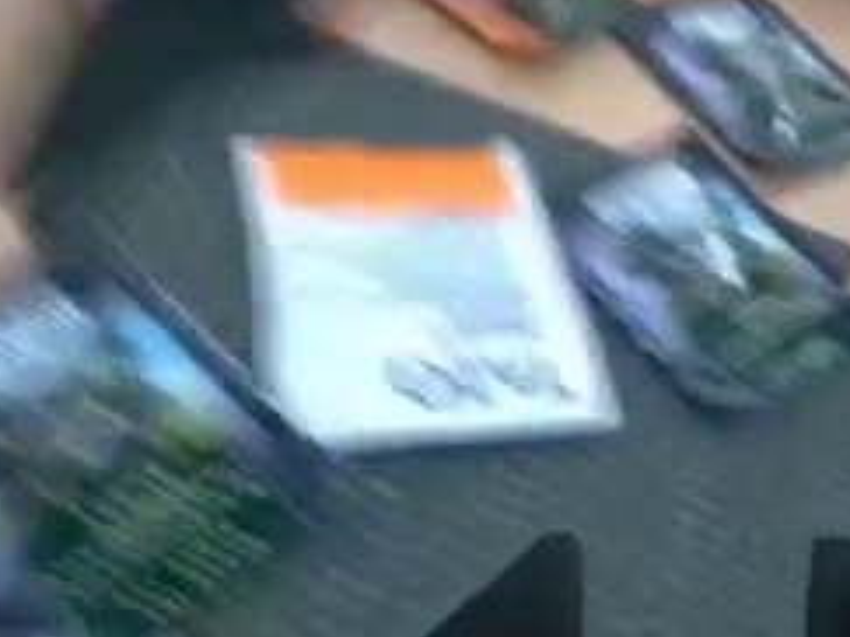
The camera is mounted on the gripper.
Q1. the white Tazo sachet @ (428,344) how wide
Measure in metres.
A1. About 0.070 metres

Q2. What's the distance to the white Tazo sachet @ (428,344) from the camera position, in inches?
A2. About 9.6 inches

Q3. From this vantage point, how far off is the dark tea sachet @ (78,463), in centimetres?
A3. About 20.0 centimetres

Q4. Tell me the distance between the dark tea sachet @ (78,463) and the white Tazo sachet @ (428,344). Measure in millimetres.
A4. About 74 millimetres

